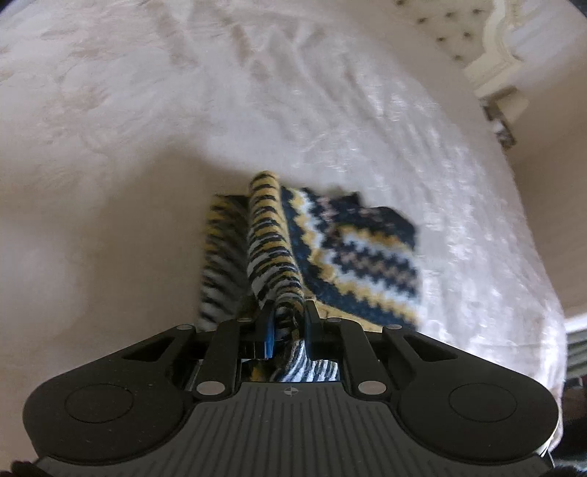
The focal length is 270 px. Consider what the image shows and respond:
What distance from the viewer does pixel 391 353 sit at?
85 millimetres

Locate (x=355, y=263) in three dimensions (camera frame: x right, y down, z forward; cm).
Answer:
(5.8, 1.5, 26.1)

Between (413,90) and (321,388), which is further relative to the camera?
(413,90)

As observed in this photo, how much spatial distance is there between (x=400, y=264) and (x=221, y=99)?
0.905ft

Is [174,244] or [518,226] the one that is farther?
[518,226]

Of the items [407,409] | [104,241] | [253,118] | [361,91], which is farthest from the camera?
[361,91]

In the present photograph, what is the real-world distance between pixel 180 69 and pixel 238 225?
213mm

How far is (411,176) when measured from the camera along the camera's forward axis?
0.439 m

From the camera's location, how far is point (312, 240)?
24.9cm

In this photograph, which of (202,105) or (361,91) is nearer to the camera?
(202,105)

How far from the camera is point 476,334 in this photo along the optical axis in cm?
42.8

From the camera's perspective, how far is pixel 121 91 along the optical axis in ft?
0.674

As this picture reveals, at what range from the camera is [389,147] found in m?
0.431

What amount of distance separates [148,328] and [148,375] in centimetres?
13.6

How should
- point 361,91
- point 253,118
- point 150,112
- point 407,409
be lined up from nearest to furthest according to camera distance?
point 407,409
point 150,112
point 253,118
point 361,91

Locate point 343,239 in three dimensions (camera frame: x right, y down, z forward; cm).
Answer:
(4.7, -0.8, 26.5)

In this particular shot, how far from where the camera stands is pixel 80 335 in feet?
0.470

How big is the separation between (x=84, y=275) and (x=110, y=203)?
6.2 cm

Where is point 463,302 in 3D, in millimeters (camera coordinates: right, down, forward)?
(306, 100, 425)

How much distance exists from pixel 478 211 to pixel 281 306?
2.208 feet

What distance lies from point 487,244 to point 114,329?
2.363 feet

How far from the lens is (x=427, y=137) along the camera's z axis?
0.559 m

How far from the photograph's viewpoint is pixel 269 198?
19.1cm
